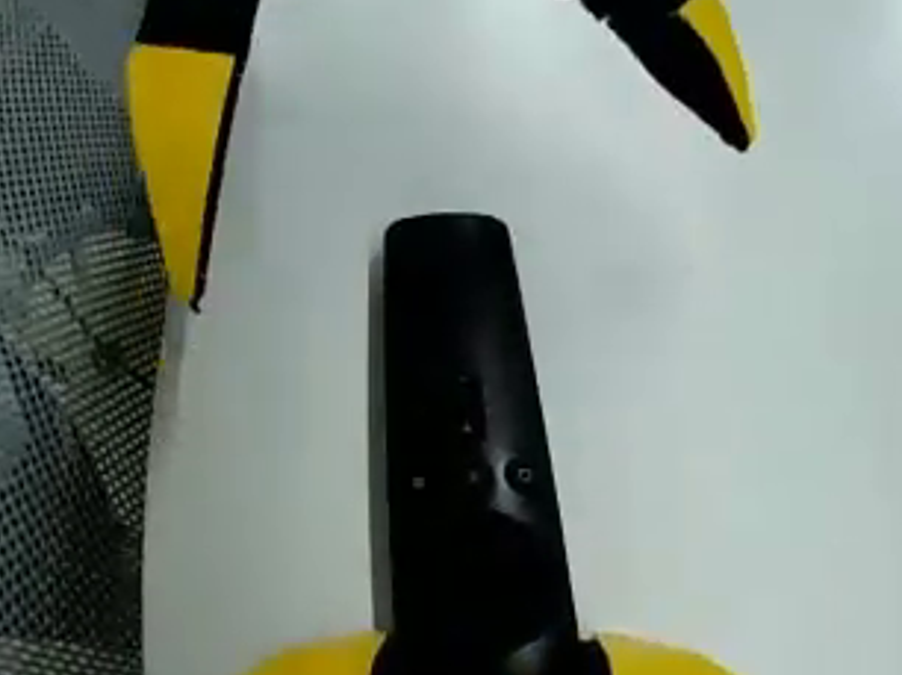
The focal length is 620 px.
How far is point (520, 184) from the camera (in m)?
0.212
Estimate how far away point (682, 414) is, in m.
0.159
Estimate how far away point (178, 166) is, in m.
0.108
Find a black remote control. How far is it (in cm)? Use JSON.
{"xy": [490, 667], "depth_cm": 10.8}
